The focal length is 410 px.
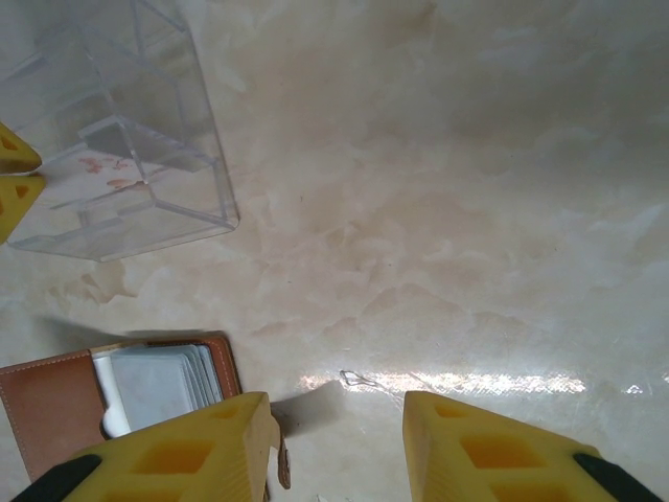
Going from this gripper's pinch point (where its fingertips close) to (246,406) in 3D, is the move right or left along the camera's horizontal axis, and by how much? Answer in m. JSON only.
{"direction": "left", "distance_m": 0.018}

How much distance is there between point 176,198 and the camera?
0.211 metres

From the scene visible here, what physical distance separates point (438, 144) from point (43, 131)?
22.7 cm

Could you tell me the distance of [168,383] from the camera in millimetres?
222

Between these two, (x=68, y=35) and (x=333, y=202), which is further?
(x=68, y=35)

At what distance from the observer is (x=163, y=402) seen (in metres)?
0.226

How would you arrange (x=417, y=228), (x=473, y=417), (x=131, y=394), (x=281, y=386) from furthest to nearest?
(x=131, y=394) > (x=281, y=386) > (x=417, y=228) > (x=473, y=417)

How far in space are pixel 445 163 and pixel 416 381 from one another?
0.095m

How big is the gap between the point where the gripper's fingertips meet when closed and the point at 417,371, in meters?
0.096

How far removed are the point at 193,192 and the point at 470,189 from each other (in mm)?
133

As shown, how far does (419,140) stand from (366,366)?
102mm

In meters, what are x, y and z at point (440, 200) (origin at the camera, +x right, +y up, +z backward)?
(0.042, 0.022, -0.162)

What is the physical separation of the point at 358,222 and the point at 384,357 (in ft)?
0.204

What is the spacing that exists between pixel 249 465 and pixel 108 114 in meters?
0.209

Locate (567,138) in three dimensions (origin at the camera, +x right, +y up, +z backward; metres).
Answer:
(0.080, 0.040, -0.141)

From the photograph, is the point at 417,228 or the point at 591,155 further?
the point at 417,228

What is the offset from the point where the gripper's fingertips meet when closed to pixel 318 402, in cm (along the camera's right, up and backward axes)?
(-0.9, -3.8, -11.2)

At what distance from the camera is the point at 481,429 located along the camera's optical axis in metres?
0.071

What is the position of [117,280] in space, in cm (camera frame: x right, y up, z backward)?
(-12.9, -1.5, -24.2)

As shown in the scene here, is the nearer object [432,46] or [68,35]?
[432,46]

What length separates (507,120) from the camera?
0.482ft

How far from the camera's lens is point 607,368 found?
15.2cm

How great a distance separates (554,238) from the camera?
149mm

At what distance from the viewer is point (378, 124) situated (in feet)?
0.540

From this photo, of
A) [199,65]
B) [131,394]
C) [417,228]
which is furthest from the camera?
[131,394]

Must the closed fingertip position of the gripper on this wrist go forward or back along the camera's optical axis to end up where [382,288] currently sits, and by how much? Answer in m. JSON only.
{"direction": "forward", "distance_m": 0.086}

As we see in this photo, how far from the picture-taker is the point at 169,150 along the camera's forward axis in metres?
0.206
